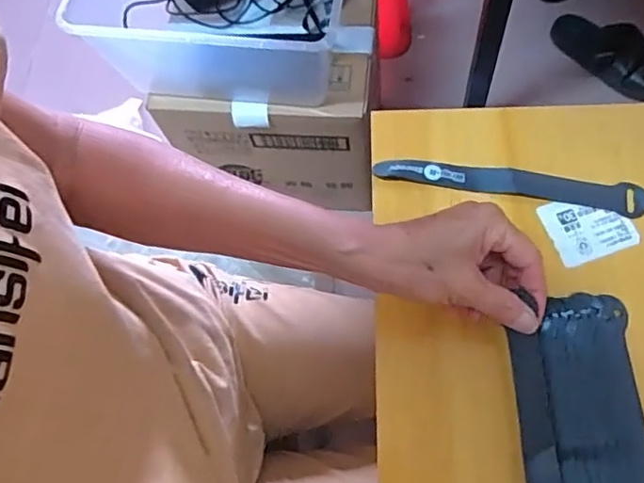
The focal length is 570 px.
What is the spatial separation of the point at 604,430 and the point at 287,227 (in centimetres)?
23.1

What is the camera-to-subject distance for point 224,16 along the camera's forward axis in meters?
0.78

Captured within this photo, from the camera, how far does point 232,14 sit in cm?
78.0

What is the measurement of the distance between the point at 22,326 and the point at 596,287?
0.33 metres

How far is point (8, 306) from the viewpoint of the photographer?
22.5cm

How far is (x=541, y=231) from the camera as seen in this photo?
398mm

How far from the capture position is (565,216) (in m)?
0.40

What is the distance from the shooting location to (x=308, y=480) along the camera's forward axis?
46.6 cm

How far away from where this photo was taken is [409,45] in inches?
44.28

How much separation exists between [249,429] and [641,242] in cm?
33.1

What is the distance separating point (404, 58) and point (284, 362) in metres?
0.83

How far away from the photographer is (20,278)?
9.11 inches

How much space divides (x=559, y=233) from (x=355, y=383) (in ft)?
0.66

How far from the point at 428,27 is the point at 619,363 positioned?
0.91 meters

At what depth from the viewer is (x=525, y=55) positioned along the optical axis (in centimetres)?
111.1

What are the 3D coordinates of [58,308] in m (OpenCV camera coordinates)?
(-0.106, 0.026, 0.250)

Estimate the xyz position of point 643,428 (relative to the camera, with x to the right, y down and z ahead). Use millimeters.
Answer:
(202, 115, 349)

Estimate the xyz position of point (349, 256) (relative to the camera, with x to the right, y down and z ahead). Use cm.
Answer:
(1.8, 0.7, 32.4)
